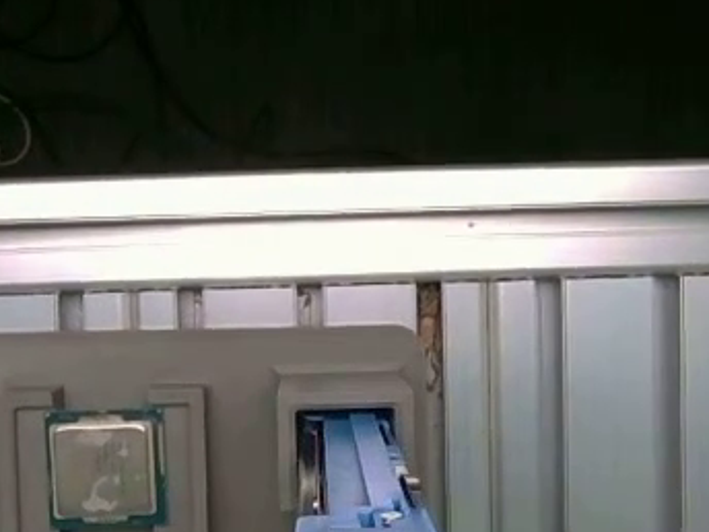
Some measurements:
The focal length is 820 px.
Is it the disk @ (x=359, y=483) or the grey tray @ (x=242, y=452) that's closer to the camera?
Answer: disk
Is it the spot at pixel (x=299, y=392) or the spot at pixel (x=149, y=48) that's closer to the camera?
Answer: spot at pixel (x=299, y=392)
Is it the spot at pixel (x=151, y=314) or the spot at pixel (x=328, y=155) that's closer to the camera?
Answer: spot at pixel (x=151, y=314)
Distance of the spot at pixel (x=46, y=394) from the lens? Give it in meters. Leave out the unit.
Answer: 0.250
